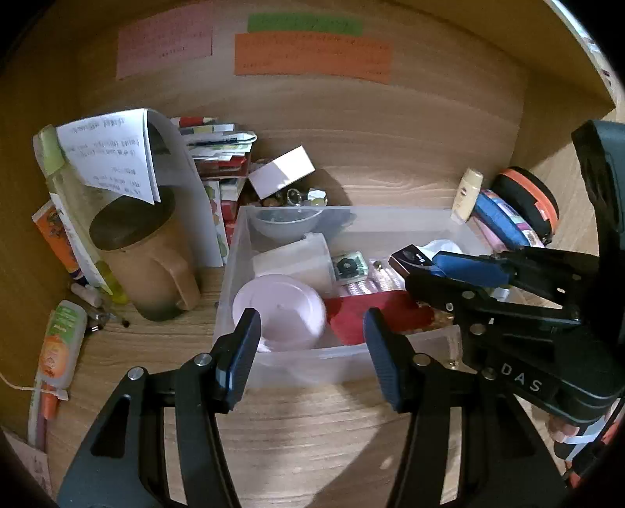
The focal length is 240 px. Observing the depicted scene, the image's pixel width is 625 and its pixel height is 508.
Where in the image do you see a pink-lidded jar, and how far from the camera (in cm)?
(279,309), 14.5 cm

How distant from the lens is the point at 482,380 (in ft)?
0.19

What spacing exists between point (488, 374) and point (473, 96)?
418mm

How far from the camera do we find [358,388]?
17.4 centimetres

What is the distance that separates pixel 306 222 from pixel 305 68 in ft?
0.66

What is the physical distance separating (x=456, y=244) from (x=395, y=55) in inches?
10.46

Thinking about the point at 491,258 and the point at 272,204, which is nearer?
the point at 491,258

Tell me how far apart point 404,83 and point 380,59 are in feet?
0.16

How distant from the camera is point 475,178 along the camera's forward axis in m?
0.32

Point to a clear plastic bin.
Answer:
(242, 242)

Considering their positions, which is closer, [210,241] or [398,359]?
[398,359]

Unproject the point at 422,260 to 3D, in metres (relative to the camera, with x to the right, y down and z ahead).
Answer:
(0.076, 0.005, 0.156)

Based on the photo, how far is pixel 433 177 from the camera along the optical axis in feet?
1.19

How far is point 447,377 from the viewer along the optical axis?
0.06 metres

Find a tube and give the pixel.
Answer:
(59, 344)

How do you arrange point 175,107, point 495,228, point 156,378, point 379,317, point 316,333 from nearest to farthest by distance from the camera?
point 156,378 < point 379,317 < point 316,333 < point 175,107 < point 495,228

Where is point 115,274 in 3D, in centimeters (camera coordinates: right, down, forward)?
(-17.5, 1.9, 15.9)

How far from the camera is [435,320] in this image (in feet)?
0.47

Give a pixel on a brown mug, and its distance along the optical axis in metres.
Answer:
[145, 258], 0.153 metres

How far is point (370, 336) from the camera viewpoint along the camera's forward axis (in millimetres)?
105

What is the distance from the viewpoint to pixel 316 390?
173mm
